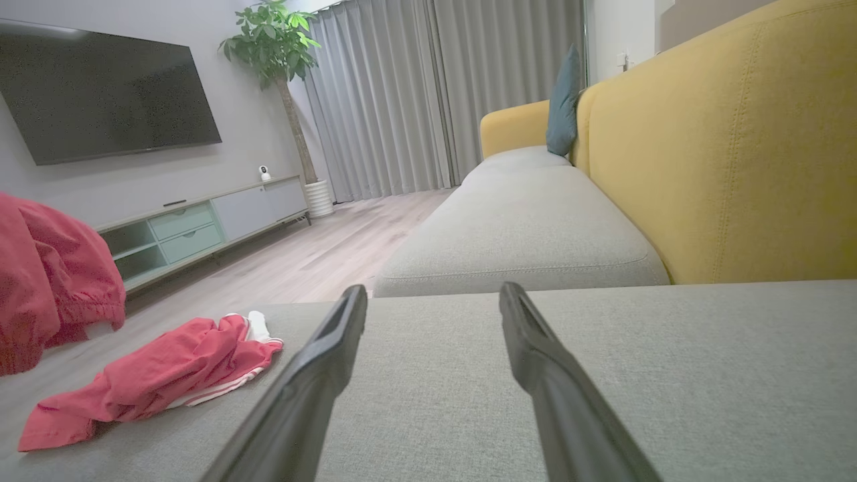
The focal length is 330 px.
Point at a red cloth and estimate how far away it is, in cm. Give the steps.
Pixel: (201, 360)
Edges: (133, 352), (156, 412)
Size in the image = √((156 − 133)² + (412 − 352)²) = 64 px
Real size ≈ 6.8 cm
Distance = focal length × real size ÷ size in the image = 330 × 6.8 ÷ 64 = 35.1 cm
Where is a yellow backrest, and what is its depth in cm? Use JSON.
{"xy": [715, 148], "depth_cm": 42.9}
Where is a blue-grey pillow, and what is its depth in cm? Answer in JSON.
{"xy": [566, 89], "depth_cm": 158.3}
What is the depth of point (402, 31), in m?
3.292
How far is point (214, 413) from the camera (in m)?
0.320
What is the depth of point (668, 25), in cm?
127.0
